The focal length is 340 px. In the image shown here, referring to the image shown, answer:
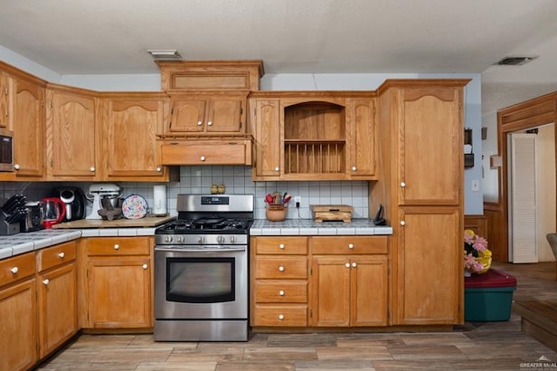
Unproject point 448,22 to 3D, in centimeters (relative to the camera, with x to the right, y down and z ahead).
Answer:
(121, -116, 241)

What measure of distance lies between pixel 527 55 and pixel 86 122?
4.00m

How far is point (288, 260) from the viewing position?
2.80 meters

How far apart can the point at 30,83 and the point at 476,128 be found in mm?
4031

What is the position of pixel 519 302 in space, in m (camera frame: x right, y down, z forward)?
(1.18, 0.58, 1.67)

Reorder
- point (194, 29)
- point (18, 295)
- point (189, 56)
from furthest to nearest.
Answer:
point (189, 56), point (194, 29), point (18, 295)

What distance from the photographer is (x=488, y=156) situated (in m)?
5.61

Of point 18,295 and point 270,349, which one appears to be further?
point 270,349

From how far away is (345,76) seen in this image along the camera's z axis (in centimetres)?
345

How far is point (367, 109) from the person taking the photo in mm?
3148

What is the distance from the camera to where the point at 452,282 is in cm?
277

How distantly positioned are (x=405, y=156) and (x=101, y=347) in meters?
2.81

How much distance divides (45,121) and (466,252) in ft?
12.4

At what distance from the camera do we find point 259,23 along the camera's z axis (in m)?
2.43

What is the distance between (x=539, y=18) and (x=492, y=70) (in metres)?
1.24

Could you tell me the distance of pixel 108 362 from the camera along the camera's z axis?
2.43 meters

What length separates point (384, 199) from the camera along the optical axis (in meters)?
2.99

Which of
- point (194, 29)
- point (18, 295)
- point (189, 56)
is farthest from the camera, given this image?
point (189, 56)

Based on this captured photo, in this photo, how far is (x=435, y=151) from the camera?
276cm

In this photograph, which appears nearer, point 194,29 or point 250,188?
point 194,29

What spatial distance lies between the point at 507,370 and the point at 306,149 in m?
2.31

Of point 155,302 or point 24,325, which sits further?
point 155,302

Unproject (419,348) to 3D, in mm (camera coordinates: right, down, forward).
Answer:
(1064, 1234, 2586)
